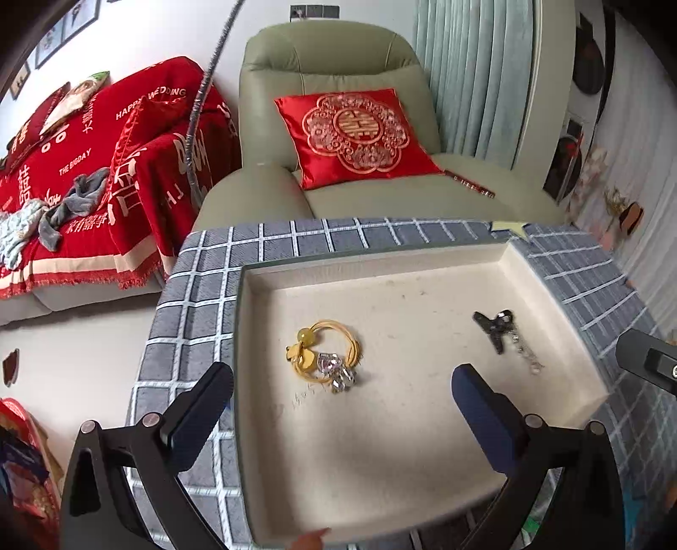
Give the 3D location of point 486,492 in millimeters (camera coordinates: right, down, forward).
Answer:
(99, 139, 117)

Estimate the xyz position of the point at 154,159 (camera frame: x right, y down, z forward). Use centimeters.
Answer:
(-46.1, -32.0, 46.1)

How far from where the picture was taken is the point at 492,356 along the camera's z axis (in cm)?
19.0

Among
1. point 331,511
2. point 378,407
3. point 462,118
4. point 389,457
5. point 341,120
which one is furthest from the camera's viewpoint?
point 462,118

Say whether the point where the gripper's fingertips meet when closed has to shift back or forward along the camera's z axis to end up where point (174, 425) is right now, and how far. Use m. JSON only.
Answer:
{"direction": "back", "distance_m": 0.070}

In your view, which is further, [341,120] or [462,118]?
[462,118]

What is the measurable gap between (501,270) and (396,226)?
142mm

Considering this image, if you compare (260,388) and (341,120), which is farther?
(341,120)

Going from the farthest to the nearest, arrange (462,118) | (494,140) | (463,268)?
(462,118), (494,140), (463,268)

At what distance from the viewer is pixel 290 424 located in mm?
155

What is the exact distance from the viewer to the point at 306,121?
2.079 ft

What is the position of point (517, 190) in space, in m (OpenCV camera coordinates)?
(0.529, -0.296, 0.613)

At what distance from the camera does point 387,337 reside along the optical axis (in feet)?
0.67

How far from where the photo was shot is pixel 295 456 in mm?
140

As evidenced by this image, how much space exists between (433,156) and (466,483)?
0.99 m

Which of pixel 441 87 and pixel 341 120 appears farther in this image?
pixel 441 87

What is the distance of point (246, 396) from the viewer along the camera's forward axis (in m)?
0.15

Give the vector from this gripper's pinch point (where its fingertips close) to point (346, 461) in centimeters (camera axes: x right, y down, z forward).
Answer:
(0.3, 7.4, 0.9)

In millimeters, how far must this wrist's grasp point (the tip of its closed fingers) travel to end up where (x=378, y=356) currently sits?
70

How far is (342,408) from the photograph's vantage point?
16.4 cm

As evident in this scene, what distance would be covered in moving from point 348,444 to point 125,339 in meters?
1.08

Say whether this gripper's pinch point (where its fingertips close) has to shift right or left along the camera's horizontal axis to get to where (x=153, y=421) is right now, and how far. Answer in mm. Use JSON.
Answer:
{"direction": "left", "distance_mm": 60}

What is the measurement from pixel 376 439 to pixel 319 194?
0.57 meters

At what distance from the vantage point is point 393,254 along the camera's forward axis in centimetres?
23.9

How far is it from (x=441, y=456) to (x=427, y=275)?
0.17 metres

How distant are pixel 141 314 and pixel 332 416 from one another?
1.08 m

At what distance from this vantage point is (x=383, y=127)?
25.76 inches
